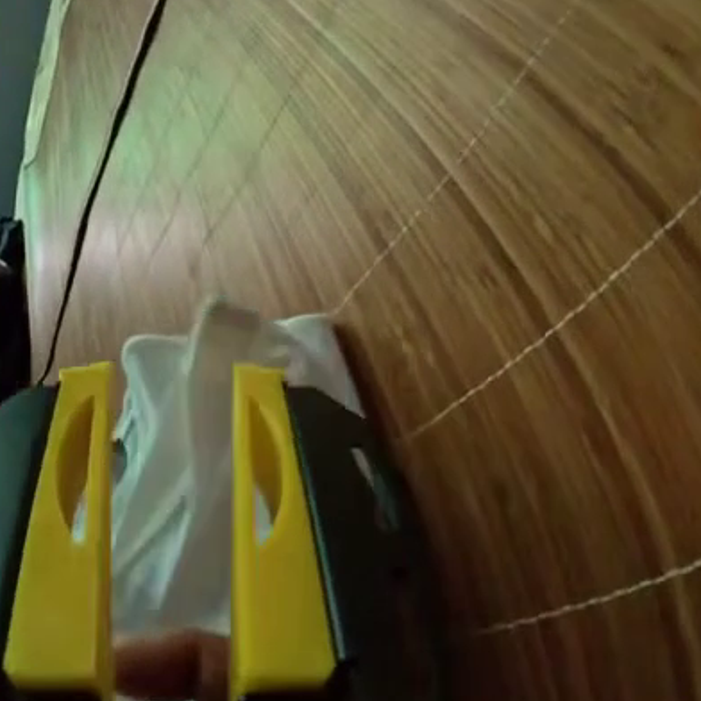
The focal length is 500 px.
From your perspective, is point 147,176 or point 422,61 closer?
point 422,61

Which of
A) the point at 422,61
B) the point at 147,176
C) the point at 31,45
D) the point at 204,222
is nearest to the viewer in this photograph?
the point at 422,61

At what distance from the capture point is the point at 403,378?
0.178 m

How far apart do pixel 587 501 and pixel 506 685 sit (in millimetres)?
61

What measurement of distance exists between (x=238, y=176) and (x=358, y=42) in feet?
0.351

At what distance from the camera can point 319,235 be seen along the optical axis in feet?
0.709

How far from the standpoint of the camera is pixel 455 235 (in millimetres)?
163

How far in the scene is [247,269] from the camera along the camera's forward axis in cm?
26.1

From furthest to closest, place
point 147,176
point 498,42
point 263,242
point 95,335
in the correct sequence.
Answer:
point 95,335 > point 147,176 > point 263,242 > point 498,42

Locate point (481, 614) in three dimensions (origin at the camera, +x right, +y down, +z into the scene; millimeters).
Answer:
(45, 78, 143)

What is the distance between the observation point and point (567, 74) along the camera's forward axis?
12.8 cm

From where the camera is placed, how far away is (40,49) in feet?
4.849

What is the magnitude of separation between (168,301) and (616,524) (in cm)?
30.7

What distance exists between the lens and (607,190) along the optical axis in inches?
4.85

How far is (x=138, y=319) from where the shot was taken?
38.5 cm

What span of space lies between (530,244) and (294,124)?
14.1 centimetres

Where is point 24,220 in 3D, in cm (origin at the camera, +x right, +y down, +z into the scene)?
(-82.9, -36.8, 109.2)

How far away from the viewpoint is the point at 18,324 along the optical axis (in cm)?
96.7

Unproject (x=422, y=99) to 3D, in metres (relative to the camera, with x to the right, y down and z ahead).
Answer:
(0.030, -0.088, 0.171)

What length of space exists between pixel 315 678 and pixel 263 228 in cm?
22.2

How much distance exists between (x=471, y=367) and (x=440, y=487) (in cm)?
3.9

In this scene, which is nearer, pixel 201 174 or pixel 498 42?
pixel 498 42

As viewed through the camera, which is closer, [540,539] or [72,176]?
[540,539]
